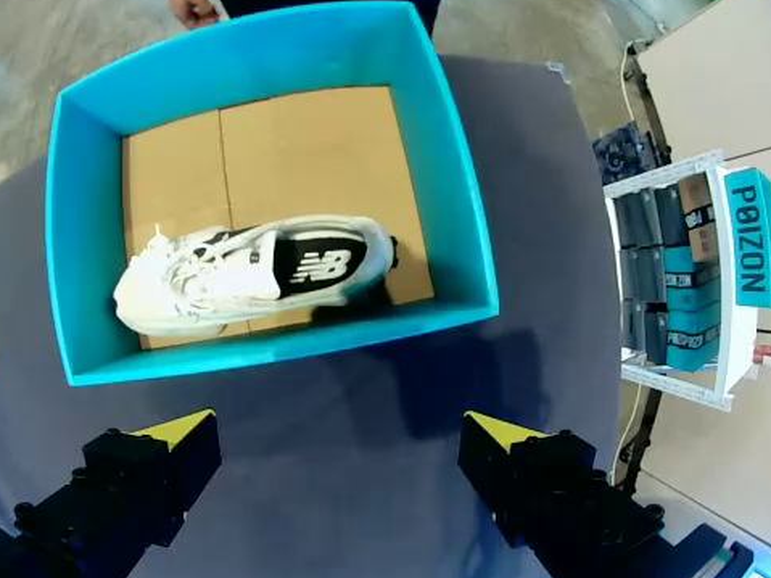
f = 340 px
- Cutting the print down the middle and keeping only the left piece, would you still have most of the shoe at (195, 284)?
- yes
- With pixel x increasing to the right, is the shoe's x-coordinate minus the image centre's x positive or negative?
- negative
